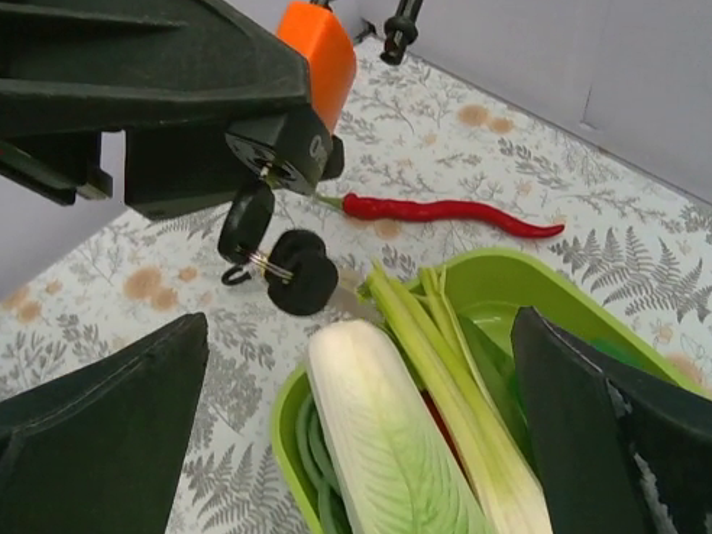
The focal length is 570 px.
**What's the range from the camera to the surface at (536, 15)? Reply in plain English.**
Close to 24.2 in.

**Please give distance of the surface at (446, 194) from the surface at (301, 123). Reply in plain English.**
Best guess: 20.5 in.

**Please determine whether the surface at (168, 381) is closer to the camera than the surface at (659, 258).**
yes

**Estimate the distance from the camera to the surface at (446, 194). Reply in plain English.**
25.6 in, roughly.

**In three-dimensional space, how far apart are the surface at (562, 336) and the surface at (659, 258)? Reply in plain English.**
Looks like 19.8 in.

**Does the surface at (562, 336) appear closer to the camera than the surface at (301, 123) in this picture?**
yes

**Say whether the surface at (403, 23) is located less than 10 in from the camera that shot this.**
yes

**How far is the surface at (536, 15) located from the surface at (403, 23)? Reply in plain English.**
Approximately 20.6 in.

